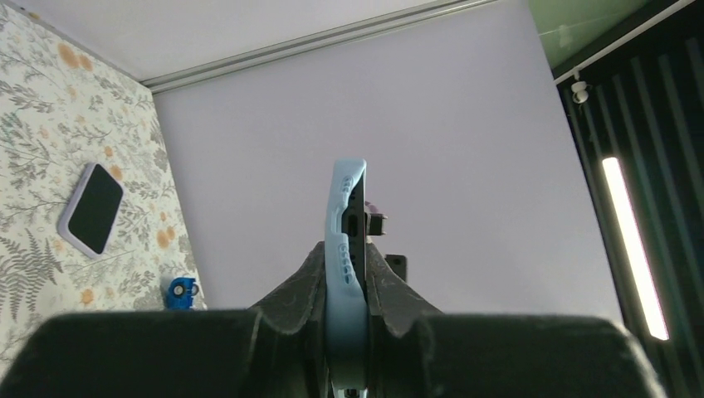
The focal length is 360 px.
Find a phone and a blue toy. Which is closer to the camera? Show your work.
Phone: at (86, 223), depth ≈ 51.1 cm
Blue toy: at (184, 289), depth ≈ 67.4 cm
Comparison: 51.1 < 67.4
Closer to the camera: phone
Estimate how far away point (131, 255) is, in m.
0.610
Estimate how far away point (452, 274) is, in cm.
84.1
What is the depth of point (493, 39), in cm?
85.3
